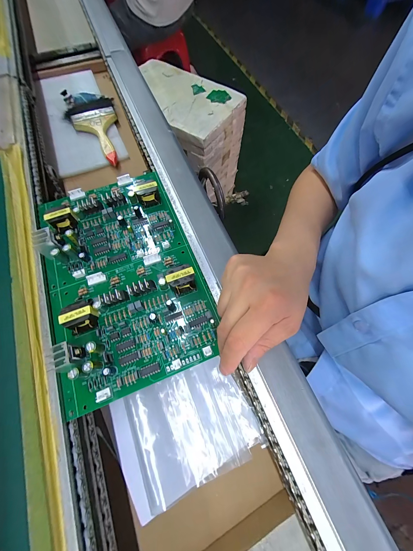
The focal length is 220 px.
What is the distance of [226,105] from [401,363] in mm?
915

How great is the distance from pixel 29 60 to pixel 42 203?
54.8 centimetres

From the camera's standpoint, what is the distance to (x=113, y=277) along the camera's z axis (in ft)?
0.823

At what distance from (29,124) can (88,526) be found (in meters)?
0.527

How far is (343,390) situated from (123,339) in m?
0.263

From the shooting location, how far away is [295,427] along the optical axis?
0.184m

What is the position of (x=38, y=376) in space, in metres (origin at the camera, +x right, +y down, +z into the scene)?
(-0.152, 0.092, 0.200)

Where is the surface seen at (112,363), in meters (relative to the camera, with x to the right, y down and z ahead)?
(-0.092, 0.086, 0.214)

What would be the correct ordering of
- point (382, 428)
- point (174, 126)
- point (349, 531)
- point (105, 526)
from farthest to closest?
point (174, 126), point (382, 428), point (105, 526), point (349, 531)

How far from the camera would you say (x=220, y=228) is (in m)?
0.267

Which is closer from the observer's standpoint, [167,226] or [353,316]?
[353,316]

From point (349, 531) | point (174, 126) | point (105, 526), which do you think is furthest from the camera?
point (174, 126)

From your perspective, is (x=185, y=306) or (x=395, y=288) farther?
(x=185, y=306)

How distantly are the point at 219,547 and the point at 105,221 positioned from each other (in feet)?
1.249

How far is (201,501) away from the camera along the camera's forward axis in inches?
10.22

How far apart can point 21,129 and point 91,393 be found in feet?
1.333

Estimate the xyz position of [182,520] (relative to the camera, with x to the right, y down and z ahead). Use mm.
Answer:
(-27, 279, 250)

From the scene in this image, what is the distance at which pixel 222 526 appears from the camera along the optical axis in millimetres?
242

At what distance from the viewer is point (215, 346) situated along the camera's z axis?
0.723 feet

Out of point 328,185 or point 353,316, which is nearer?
point 353,316

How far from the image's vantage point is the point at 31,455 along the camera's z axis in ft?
0.570

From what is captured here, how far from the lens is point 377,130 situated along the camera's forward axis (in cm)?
18.5

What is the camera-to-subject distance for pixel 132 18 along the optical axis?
100.4 cm
